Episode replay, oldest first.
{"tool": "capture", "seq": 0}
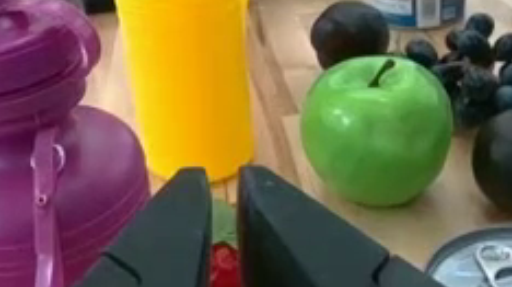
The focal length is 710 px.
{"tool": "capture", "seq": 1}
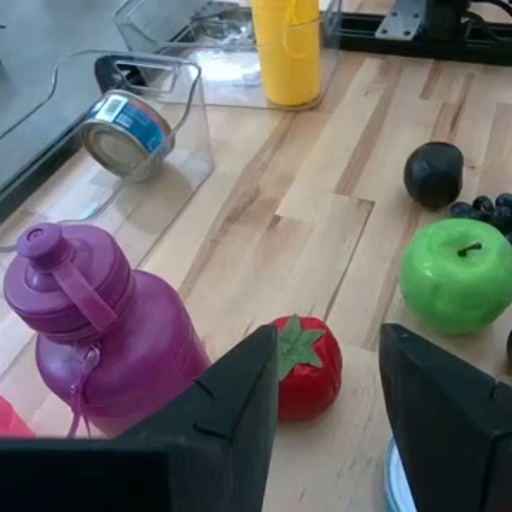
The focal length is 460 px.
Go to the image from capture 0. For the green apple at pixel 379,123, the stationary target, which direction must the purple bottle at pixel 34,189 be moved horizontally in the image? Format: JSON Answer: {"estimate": "right"}
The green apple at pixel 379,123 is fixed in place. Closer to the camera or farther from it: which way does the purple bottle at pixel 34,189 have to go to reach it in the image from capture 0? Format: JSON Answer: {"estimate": "farther"}
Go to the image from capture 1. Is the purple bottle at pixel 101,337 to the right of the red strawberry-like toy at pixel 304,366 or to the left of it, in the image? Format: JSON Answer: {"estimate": "left"}
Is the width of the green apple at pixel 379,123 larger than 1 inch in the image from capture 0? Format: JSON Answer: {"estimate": true}
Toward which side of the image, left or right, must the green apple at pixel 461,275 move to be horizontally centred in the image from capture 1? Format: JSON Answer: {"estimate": "left"}
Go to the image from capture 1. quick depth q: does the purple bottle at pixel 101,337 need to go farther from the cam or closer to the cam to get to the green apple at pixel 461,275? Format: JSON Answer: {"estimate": "farther"}
